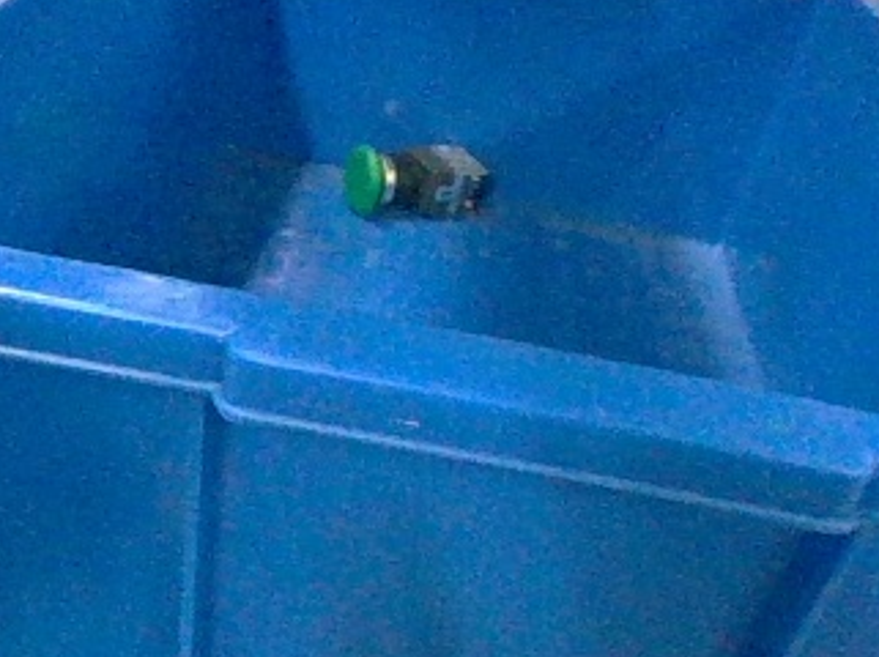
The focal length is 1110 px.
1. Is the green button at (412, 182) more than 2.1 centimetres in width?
Yes
